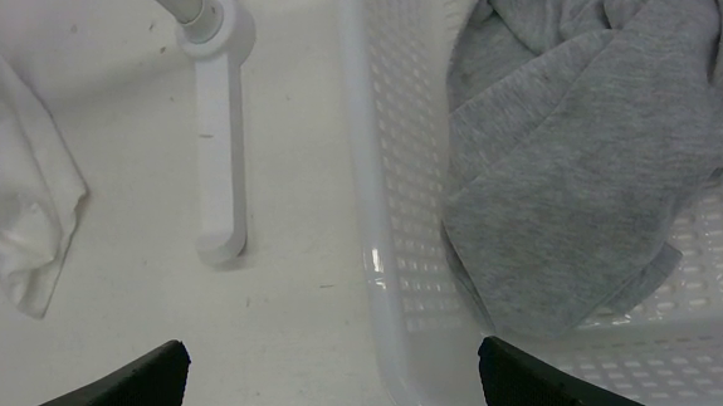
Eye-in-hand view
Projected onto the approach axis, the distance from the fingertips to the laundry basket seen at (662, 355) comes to 5.3 centimetres.
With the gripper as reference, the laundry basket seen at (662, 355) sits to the right.
